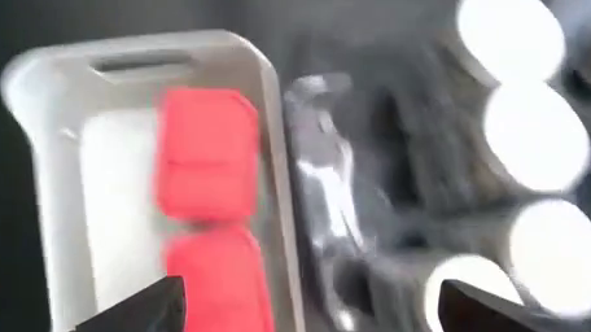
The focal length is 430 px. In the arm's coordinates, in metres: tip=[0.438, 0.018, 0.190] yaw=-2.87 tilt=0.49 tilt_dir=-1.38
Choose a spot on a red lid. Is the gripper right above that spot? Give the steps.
Red lid: pixel (214, 258)
Where the gripper would land: (284, 287)
Offset right in the image: about -0.036 m
Offset up in the image: about 0.014 m
Image right, in the arm's axes = (cos(yaw), sin(yaw)) = (cos(-2.87), sin(-2.87)) = (-0.963, -0.268)
Image up, in the arm's axes = (-sin(yaw), cos(yaw)) = (0.268, -0.963)
Move = offset right * image right + offset up * image up = -0.036 * (-0.963, -0.268) + 0.014 * (0.268, -0.963) = (0.038, -0.004) m
Goal = tip + move = (0.438, 0.018) + (0.038, -0.004) = (0.476, 0.014) m
Distance to move = sqrt(0.038^2 + (-0.004)^2) = 0.038 m
Lined up (within 0.02 m)? 0.038 >= 0.02, so no
